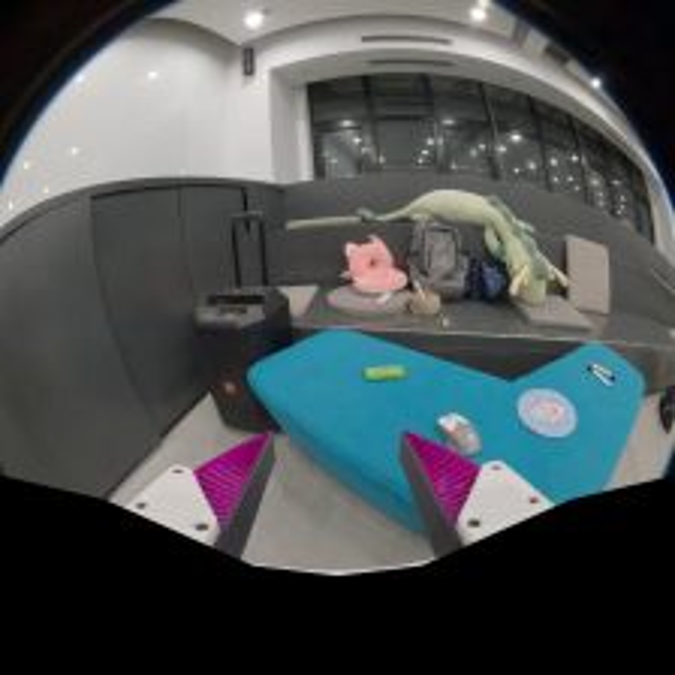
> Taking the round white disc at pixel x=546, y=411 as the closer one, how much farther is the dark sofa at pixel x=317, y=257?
1.08 meters
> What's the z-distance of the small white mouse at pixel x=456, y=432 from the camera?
0.48 meters
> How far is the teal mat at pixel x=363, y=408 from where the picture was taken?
0.63 meters
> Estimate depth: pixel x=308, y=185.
1.88 meters
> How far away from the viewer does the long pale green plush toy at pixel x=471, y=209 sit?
1.22 meters
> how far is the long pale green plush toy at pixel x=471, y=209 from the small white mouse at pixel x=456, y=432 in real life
1.28 meters
